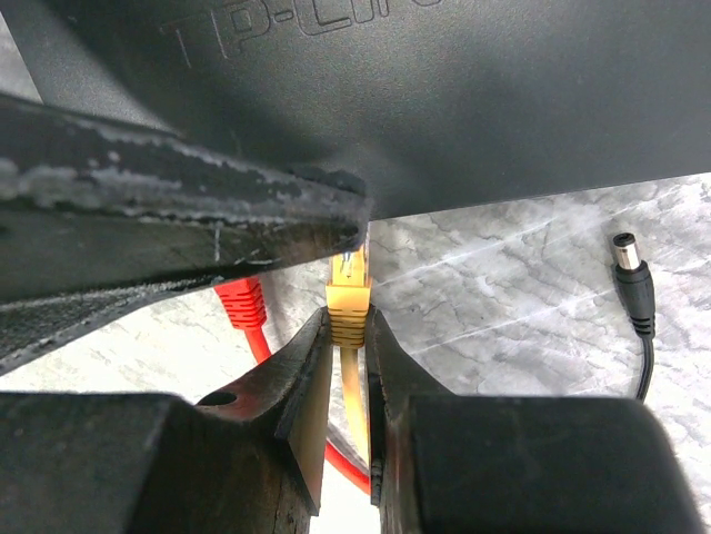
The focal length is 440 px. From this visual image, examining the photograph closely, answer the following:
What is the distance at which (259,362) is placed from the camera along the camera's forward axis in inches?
6.01

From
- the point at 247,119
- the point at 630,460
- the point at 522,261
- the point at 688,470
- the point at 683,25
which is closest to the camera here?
the point at 630,460

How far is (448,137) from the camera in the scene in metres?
0.10

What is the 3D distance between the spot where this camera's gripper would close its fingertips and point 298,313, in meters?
0.02

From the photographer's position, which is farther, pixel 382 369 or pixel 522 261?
pixel 522 261

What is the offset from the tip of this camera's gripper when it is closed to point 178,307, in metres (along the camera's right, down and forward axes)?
(-0.066, -0.002, 0.017)

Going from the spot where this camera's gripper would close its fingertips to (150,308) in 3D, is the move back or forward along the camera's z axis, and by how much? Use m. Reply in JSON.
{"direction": "forward", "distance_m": 0.020}

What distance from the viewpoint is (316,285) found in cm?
15.1

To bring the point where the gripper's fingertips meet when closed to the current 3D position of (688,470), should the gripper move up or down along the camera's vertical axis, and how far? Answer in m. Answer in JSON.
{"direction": "down", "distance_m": 0.056}

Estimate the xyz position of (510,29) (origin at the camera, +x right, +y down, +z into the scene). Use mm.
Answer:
(30, -48, 88)

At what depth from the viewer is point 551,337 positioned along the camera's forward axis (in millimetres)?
144

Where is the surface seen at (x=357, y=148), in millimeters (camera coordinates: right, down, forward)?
(-2, -27, 104)

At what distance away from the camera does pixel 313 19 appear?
0.307 feet

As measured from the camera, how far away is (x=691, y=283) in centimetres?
12.8

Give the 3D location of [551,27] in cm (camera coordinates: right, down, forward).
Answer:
(3.7, -4.7, 8.6)

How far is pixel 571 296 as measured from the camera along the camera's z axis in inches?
5.37

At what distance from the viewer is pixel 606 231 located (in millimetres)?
126

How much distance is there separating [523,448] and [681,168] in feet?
0.30

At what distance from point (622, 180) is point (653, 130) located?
0.038ft

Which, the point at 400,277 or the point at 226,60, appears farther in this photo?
the point at 400,277

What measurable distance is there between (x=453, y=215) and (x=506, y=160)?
0.114 feet

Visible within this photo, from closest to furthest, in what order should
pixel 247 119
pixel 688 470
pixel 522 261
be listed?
pixel 247 119, pixel 522 261, pixel 688 470

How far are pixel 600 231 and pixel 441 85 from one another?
6.8 cm

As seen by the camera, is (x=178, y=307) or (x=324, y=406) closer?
(x=324, y=406)

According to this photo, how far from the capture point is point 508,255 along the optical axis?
5.29 inches

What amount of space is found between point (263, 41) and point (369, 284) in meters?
0.07
